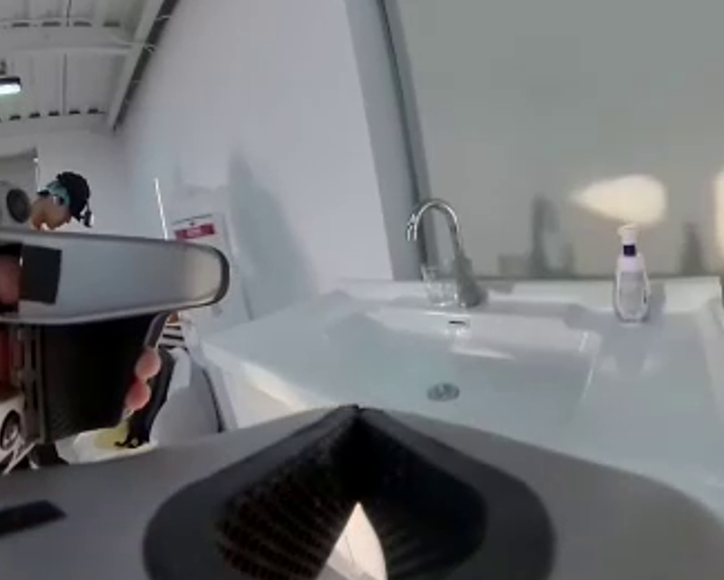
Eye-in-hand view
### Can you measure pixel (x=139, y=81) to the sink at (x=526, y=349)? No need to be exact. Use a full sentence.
Taking depth into account, pixel (x=139, y=81) and the sink at (x=526, y=349) are 3568 millimeters apart.

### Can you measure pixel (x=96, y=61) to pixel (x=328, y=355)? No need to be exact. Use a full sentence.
Taking depth into account, pixel (x=96, y=61) and pixel (x=328, y=355) are 3389 millimeters apart.

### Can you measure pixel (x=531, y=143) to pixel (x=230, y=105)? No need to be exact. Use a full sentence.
Taking depth into account, pixel (x=531, y=143) and pixel (x=230, y=105) are 1280 millimeters apart.

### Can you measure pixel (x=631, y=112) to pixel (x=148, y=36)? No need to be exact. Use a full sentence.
Taking depth into account, pixel (x=631, y=112) and pixel (x=148, y=36) are 2973 millimeters apart.

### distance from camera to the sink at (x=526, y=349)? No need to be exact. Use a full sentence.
Seen from the camera, the sink at (x=526, y=349) lies at a depth of 591 millimeters.

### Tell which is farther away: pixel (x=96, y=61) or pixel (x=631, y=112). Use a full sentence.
Of the pair pixel (x=96, y=61) and pixel (x=631, y=112), the one farther out is pixel (x=96, y=61).

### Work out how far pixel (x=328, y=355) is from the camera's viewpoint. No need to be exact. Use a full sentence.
Seen from the camera, pixel (x=328, y=355) lies at a depth of 647 millimeters.

